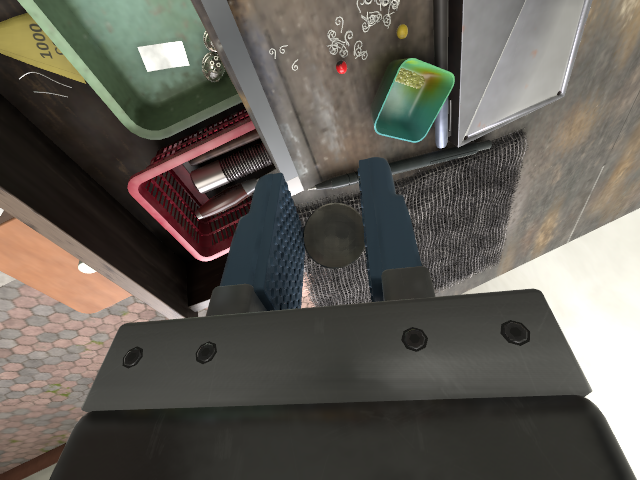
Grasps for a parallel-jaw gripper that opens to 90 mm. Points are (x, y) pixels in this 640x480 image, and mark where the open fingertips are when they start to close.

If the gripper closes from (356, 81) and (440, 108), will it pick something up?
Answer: Yes

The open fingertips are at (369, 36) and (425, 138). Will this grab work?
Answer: Yes

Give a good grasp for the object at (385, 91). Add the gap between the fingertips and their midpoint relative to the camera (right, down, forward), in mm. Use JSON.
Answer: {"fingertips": [[348, 140], [455, 34]], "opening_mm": 75, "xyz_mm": [43, -82, 175]}

